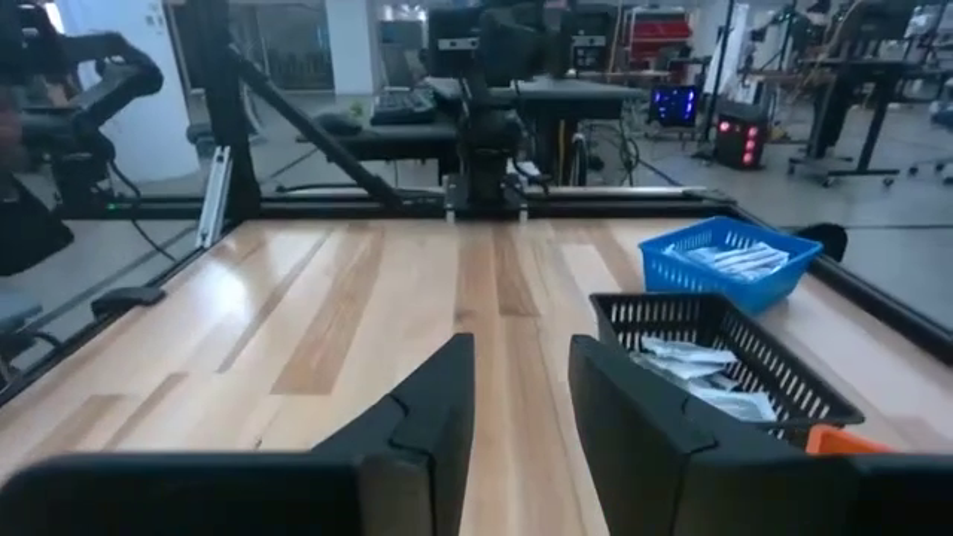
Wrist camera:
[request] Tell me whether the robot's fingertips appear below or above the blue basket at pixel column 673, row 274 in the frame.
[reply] below
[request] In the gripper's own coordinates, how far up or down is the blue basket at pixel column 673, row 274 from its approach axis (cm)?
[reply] down: 10.7
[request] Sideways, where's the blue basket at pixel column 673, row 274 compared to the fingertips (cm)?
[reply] right: 17.2
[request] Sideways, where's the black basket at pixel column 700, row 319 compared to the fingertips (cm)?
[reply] right: 17.0
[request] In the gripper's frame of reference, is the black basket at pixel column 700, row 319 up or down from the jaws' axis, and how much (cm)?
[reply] down: 11.9
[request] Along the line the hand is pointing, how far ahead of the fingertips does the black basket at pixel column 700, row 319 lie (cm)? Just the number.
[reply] 25.7
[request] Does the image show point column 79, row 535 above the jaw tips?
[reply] no
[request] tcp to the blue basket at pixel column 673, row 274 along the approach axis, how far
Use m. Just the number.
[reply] 0.326
